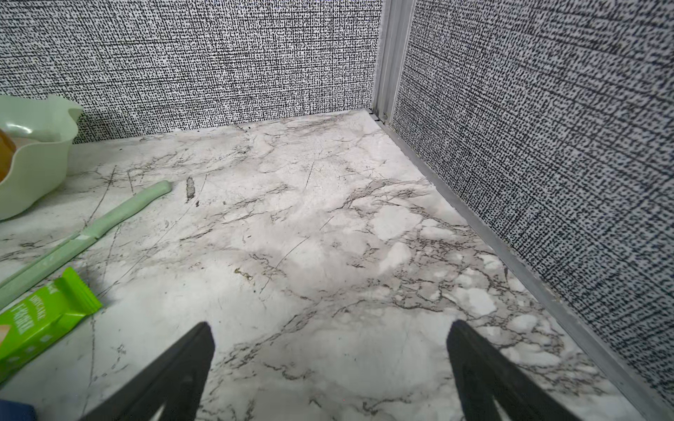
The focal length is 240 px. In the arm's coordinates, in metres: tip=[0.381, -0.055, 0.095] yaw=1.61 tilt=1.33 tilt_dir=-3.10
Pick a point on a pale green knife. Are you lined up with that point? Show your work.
Pale green knife: pixel (91, 233)
Going straight down, the gripper lands at: (329, 396)
Error right in the picture: about -0.234 m
Error up in the picture: about 0.117 m
Picture right, in the arm's axes = (cos(yaw), sin(yaw)) = (cos(1.61), sin(1.61)) = (-0.039, 0.999)
Picture up, in the arm's axes = (-sin(yaw), cos(yaw)) = (-0.999, -0.039)
Move = error right * picture right + error up * picture up = -0.234 * (-0.039, 0.999) + 0.117 * (-0.999, -0.039) = (-0.108, -0.238) m
Goal = tip + move = (0.381, -0.055) + (-0.108, -0.238) = (0.273, -0.293) m
Length of the move = sqrt((-0.108)^2 + (-0.238)^2) = 0.261 m
Lined up (within 0.02 m)? 0.261 >= 0.02, so no
